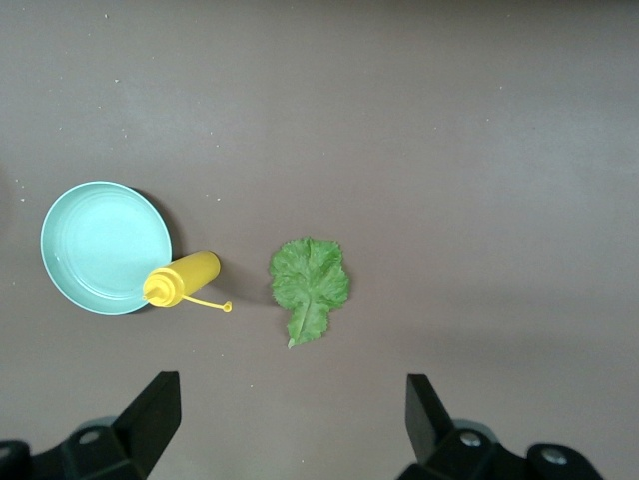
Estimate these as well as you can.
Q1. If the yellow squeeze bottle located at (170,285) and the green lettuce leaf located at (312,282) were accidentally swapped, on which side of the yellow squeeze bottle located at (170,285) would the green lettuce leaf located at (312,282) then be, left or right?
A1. left

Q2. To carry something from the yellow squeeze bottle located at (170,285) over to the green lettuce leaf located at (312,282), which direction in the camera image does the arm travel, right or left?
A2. right

